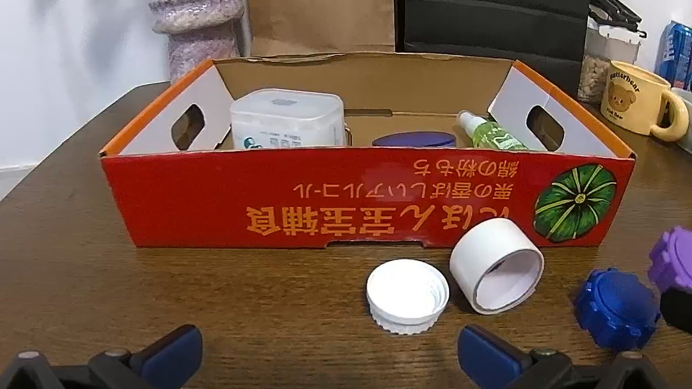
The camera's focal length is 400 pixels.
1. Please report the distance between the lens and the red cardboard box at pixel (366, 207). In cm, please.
22.5 cm
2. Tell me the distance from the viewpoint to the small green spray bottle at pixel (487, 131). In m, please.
0.318 m
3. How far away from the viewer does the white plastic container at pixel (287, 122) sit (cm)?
20.9 cm
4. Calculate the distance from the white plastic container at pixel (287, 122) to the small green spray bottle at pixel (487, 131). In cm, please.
19.3 cm
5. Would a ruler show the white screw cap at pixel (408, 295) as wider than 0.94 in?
yes
